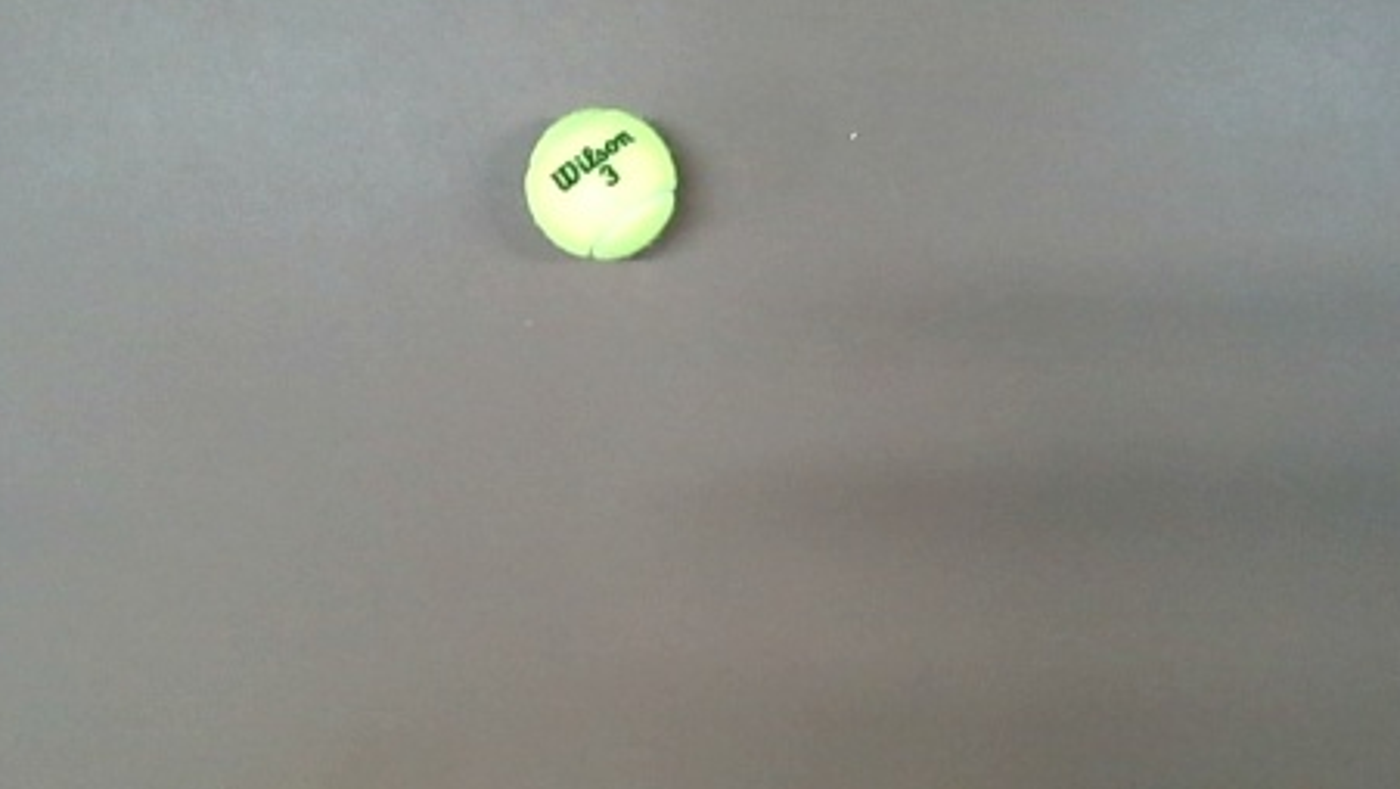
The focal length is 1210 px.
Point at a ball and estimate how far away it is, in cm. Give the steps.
Position in the image: (597, 172)
Opposite edges: (526, 184), (675, 184)
Size in the image = 675 - 526 = 149 px
Actual size ≈ 6.7 cm
Distance from the camera = focal length · actual size / size in the image = 1210 · 6.7 / 149 = 54.4 cm
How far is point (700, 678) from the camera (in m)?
0.641
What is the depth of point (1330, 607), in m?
0.626
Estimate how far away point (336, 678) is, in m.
0.645
